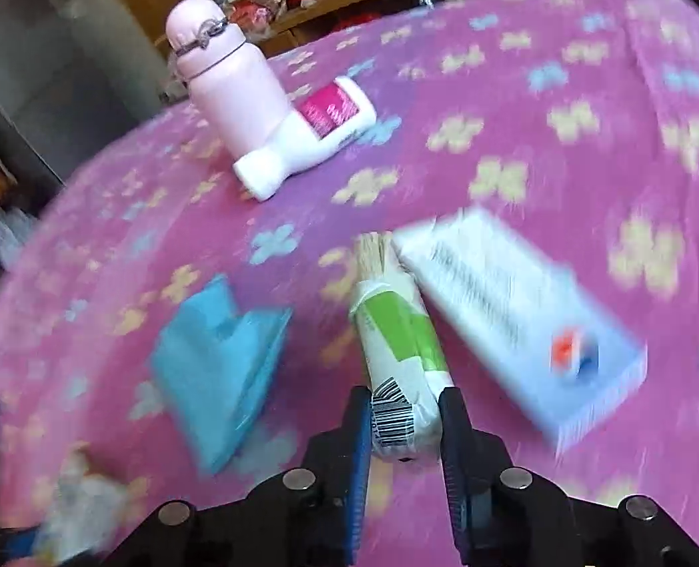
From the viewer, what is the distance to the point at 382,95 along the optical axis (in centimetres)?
35.3

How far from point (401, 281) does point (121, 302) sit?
0.299m

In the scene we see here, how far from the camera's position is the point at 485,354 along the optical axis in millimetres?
144

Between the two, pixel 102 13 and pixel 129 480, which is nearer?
pixel 129 480

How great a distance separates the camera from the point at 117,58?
1.714 m

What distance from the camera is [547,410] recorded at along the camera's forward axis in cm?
12.1

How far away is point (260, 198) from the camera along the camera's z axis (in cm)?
31.2

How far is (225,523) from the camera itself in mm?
70

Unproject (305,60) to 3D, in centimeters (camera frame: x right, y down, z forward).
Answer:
(-7.2, -32.8, 54.2)

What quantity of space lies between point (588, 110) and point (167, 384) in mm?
318

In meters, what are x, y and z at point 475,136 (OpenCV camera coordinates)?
(0.083, -0.101, 0.257)

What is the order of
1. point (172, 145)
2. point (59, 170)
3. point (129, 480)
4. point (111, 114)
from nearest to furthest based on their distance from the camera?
point (129, 480), point (172, 145), point (59, 170), point (111, 114)

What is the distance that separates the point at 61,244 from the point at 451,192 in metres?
0.702

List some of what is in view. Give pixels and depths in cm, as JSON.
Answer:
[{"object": "white-and-blue box", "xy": [517, 313], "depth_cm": 14.7}]

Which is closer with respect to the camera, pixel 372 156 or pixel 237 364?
pixel 237 364

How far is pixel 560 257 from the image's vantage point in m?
0.174

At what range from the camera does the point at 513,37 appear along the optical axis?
33.7 centimetres

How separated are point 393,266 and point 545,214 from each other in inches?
3.51
